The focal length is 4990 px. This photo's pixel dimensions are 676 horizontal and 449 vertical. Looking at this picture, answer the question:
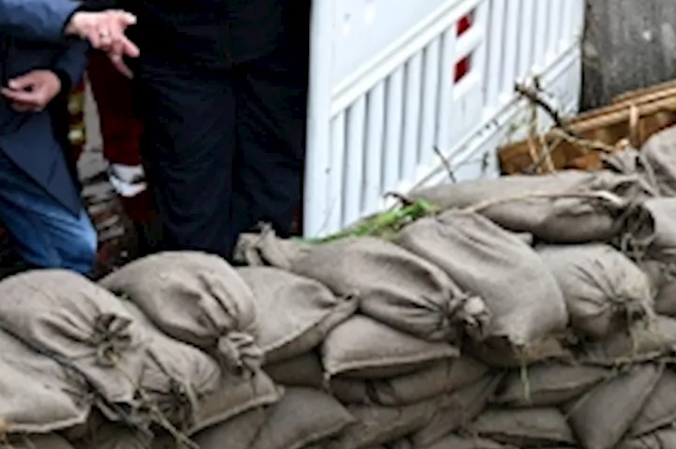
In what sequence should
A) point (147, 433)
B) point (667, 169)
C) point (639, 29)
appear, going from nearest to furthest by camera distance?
1. point (147, 433)
2. point (667, 169)
3. point (639, 29)

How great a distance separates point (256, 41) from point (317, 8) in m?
0.44

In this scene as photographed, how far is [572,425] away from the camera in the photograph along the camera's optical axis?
1257cm

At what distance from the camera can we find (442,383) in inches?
468

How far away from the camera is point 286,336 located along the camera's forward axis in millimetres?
11331

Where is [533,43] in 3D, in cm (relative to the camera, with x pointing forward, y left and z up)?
(1529, -60, 55)

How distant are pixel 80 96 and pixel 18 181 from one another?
82.1 inches

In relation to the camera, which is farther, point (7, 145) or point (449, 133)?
point (449, 133)

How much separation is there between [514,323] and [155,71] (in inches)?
64.5

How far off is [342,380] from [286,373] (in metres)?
0.18

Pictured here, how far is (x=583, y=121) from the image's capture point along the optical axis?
15.4m

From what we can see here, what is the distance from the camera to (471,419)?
12.3 m

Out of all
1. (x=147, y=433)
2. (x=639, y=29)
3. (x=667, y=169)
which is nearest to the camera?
(x=147, y=433)

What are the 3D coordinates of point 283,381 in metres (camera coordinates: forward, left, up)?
(11.53, 0.13, -0.36)

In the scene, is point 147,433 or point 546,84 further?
point 546,84

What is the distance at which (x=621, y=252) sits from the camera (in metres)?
12.5

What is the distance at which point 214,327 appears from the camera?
36.1 ft

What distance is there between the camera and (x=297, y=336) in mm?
11361

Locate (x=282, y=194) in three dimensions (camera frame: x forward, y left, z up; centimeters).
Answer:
(1333, 15, 8)

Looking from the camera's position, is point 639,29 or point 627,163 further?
point 639,29

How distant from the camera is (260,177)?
1329cm

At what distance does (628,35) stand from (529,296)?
4.48 metres

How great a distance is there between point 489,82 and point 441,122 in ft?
2.23
